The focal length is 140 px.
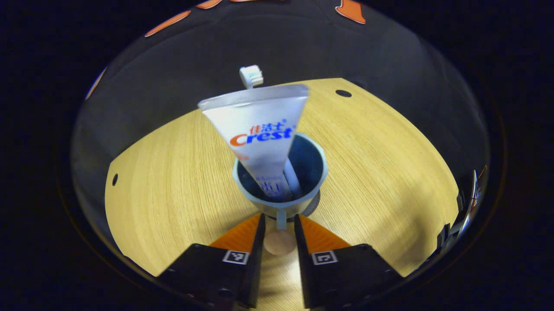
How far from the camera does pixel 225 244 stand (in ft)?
0.25

